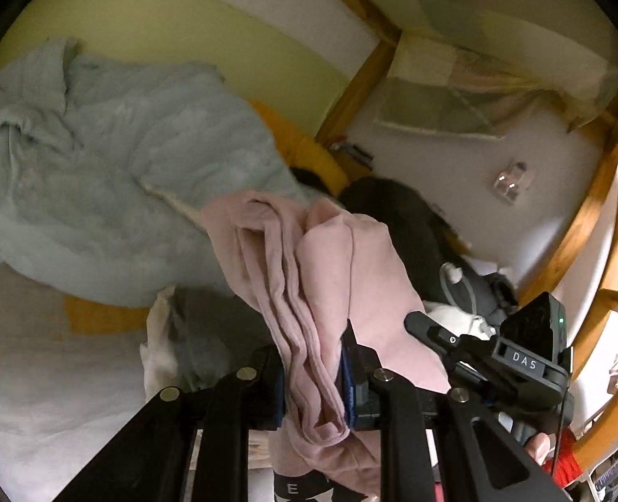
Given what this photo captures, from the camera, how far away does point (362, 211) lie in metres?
0.638

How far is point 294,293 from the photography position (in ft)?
0.319

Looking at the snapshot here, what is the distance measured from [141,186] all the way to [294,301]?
382mm

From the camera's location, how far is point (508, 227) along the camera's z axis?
0.587m

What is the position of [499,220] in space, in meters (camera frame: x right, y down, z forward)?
(0.571, -0.098, 0.606)

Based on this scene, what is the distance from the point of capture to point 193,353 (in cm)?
19.2

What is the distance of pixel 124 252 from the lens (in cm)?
26.2

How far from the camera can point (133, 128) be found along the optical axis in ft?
1.234

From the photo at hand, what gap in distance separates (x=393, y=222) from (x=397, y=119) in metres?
0.491

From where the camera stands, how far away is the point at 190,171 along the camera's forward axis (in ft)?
1.335

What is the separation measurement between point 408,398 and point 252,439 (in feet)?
0.700

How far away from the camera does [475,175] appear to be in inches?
25.61

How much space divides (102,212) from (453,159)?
2.957 ft

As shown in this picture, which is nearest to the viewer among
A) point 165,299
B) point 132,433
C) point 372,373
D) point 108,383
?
point 132,433

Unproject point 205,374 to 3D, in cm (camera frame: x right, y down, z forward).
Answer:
(-8.7, 10.2, 18.2)

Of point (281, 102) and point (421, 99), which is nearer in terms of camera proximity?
point (421, 99)

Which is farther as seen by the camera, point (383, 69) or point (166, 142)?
point (383, 69)

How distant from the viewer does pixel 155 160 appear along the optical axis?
0.383m

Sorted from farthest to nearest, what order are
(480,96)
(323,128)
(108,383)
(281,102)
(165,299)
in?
1. (323,128)
2. (281,102)
3. (480,96)
4. (165,299)
5. (108,383)

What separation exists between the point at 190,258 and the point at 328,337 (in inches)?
11.62

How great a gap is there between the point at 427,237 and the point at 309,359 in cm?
48.6

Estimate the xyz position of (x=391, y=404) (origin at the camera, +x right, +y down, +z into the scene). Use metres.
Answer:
(0.023, 0.042, 0.059)

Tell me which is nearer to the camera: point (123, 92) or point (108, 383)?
point (108, 383)
